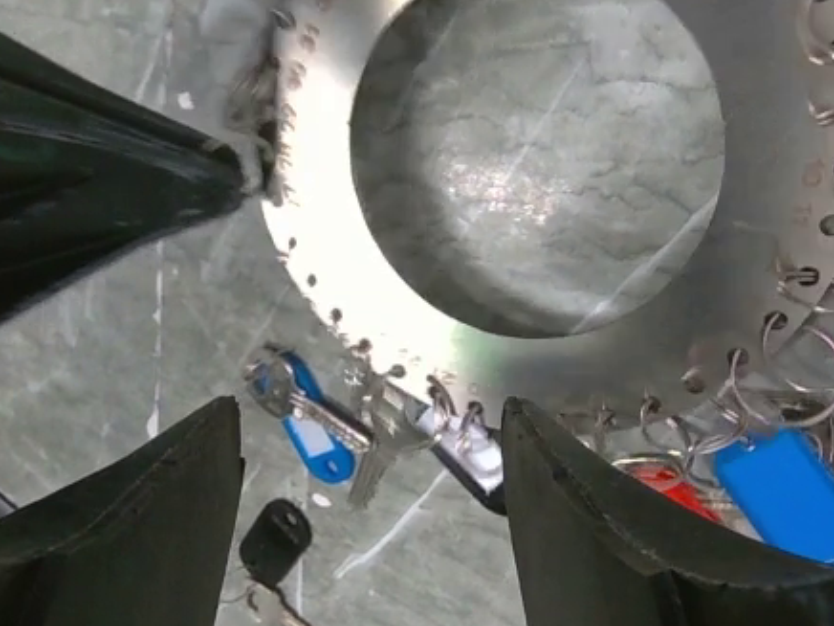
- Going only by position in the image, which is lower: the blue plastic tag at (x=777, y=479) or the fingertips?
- In the image, the blue plastic tag at (x=777, y=479) appears lower than the fingertips.
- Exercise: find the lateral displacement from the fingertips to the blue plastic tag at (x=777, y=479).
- 9.2 centimeters right, approximately.
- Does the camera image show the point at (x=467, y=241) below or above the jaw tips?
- In the camera image, the point at (x=467, y=241) is above the jaw tips.
